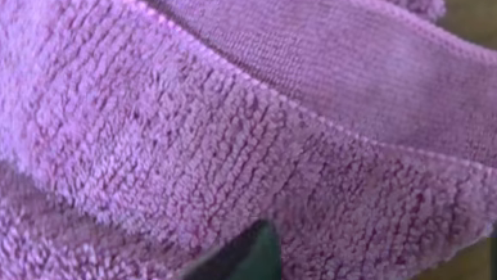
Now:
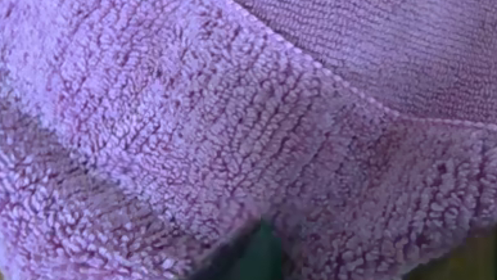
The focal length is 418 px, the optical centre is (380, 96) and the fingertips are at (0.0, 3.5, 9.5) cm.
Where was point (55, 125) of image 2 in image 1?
[31, 170]
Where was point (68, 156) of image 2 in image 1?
[44, 198]
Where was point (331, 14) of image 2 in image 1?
[309, 71]
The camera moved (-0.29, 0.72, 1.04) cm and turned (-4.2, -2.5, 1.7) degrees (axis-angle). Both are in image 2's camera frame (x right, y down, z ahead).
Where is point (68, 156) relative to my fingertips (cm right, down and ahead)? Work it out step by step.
Same point in image 1: (44, 198)
Lens distortion: small, but the parallax is too slight for a reliable depth
Estimated depth ≈ 10.5 cm
Right of the camera = (x - centre x) · depth / focal length = (68 - 380) · 10.5 / 418 = -7.8 cm
Down from the camera = (y - centre y) · depth / focal length = (156 - 96) · 10.5 / 418 = 1.5 cm
Offset = (right, down, depth) - fingertips = (-7.8, 1.5, 10.5) - (0.0, 3.5, 9.5) = (-7.8, -2.0, 1.0) cm
Between the fingers? no
